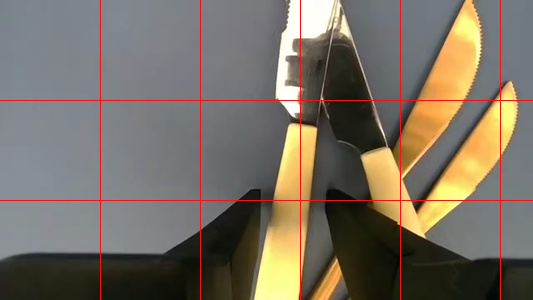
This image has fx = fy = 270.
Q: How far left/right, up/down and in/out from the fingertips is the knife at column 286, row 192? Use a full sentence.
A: To land the fingertips on the knife at column 286, row 192, translate the gripper 4 millimetres left, 9 millimetres up and 10 millimetres back.
